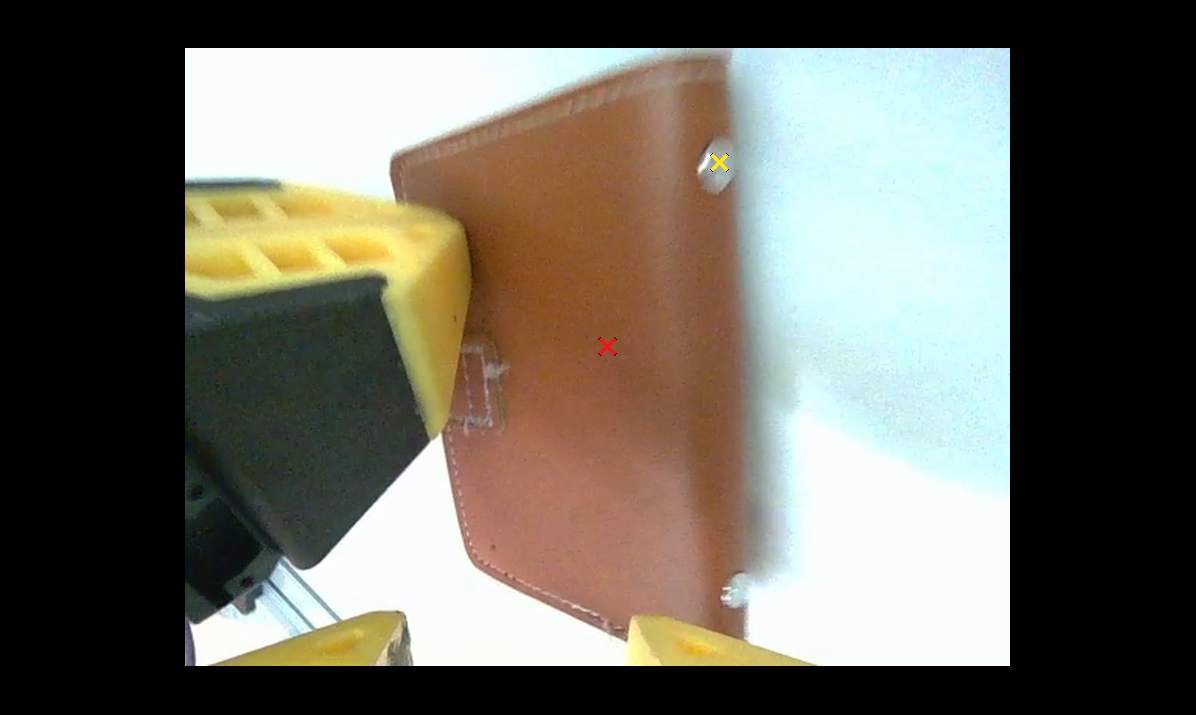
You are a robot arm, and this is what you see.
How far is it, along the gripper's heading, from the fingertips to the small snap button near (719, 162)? 33 millimetres
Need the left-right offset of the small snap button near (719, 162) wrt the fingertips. Right by 30 millimetres
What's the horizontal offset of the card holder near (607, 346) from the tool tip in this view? Right by 16 millimetres
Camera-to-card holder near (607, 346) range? 110 millimetres
